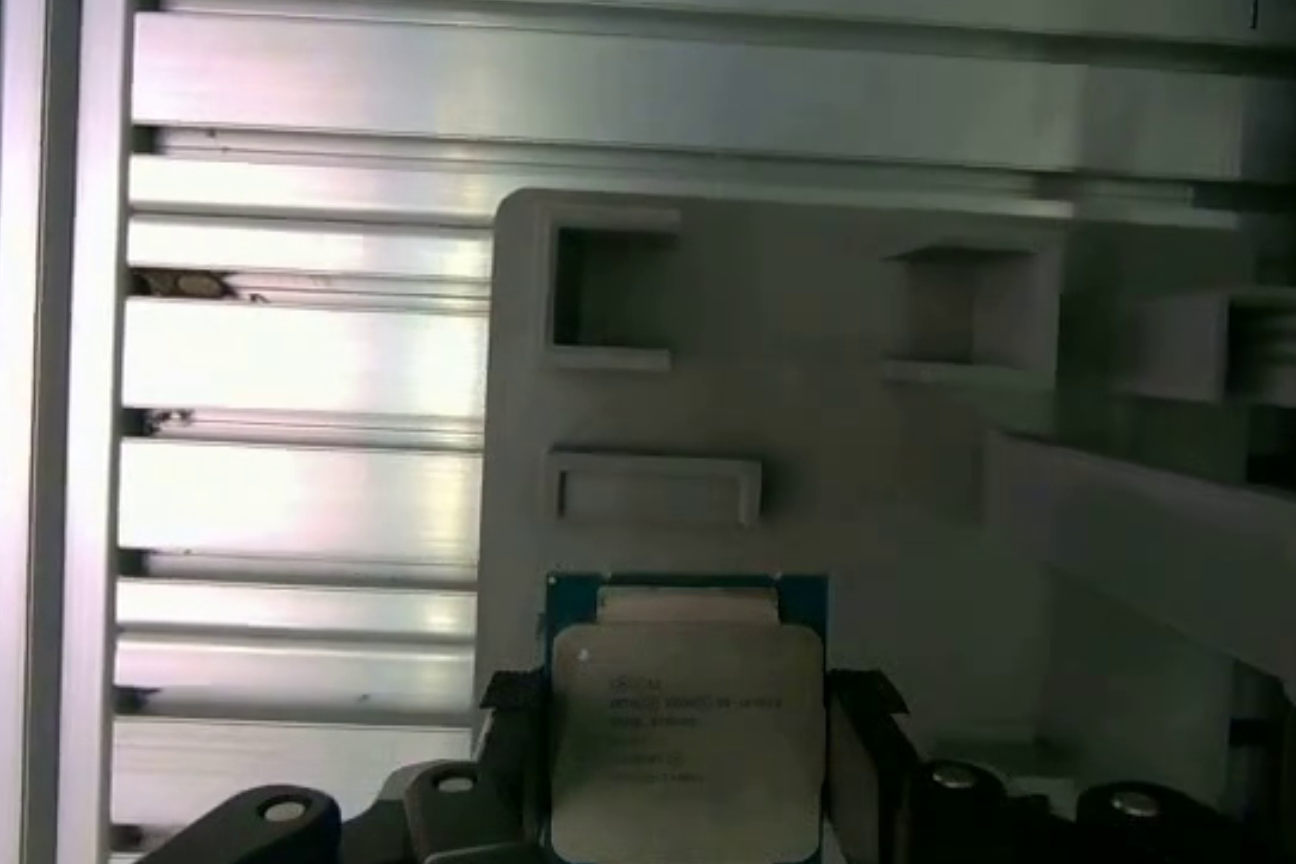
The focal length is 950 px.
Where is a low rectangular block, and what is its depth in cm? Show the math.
Pixel: (655, 485)
Opposite edges: (553, 484), (761, 493)
Span in the image = sqrt((761 - 553)^2 + (493 - 484)^2) = 208 px
Actual span ≈ 5.5 cm
Distance = focal length * actual span / span in the image = 950 * 5.5 / 208 = 25.1 cm
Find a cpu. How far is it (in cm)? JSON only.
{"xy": [686, 753], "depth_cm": 14.0}
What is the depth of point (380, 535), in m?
0.266
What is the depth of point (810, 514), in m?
0.263
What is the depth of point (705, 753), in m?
0.140
